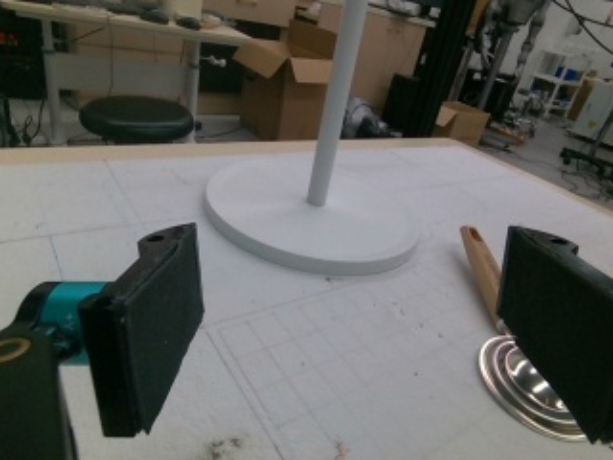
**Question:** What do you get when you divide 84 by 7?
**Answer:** It is 12

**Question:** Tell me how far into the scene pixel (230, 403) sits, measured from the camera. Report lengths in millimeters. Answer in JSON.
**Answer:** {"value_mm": 207}

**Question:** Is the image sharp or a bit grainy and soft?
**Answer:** A bit grainy and soft

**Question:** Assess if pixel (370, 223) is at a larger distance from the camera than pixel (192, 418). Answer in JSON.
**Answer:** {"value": true}

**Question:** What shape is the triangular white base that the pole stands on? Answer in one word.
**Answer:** Round

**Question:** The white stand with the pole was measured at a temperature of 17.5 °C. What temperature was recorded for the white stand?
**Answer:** The white stand was recorded at 17.5 °C.

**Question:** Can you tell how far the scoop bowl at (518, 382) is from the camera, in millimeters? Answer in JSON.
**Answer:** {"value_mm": 248}

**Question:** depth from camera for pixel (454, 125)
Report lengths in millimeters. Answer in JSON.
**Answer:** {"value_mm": 2553}

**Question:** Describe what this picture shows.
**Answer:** Two black gripper fingers reach over a white tabletop with a round white stand and a metal utensil on it, in a cluttered lab with boxes and a stool behind.

